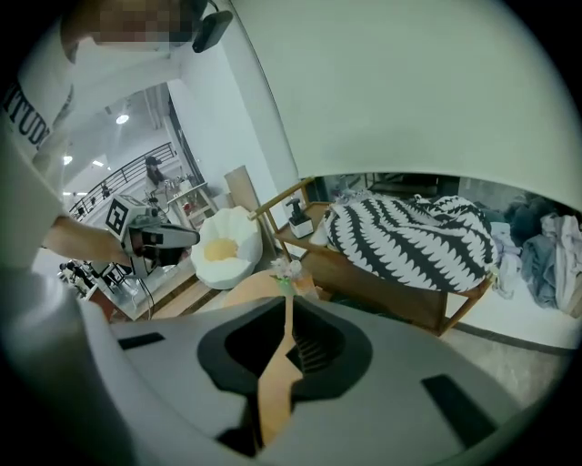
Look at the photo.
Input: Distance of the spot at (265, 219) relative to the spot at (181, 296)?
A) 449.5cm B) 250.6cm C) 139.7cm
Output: C) 139.7cm
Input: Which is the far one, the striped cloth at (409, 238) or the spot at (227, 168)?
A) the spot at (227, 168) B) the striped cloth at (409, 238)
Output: A) the spot at (227, 168)
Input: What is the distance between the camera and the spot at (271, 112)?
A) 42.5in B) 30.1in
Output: B) 30.1in
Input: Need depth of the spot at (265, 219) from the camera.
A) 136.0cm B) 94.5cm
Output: A) 136.0cm
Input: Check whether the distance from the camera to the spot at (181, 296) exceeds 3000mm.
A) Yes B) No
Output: B) No
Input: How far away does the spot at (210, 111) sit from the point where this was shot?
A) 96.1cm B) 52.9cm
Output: A) 96.1cm
